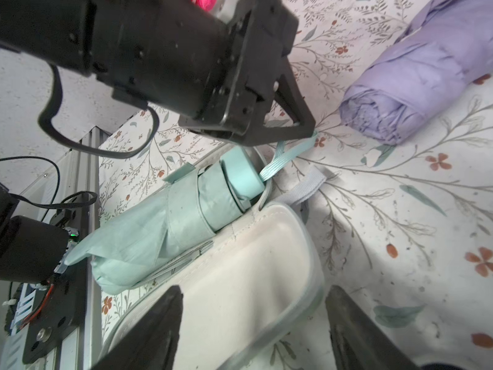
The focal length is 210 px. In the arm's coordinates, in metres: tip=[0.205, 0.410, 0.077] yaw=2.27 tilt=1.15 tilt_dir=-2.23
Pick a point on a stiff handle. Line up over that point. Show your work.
Stiff handle: pixel (243, 176)
Where the gripper would land: (293, 313)
Error right in the picture: about -0.018 m
Error up in the picture: about 0.083 m
Picture right, in the arm's axes = (cos(yaw), sin(yaw)) = (cos(2.27), sin(2.27)) = (-0.644, 0.765)
Picture up, in the arm's axes = (-sin(yaw), cos(yaw)) = (-0.765, -0.644)
Move = error right * picture right + error up * picture up = -0.018 * (-0.644, 0.765) + 0.083 * (-0.765, -0.644) = (-0.052, -0.067) m
New position = tip + move = (0.205, 0.410) + (-0.052, -0.067) = (0.153, 0.343) m
Distance to move = sqrt((-0.052)^2 + (-0.067)^2) = 0.085 m
Lined up to begin with (within 0.02 m)? 0.085 >= 0.02, so no
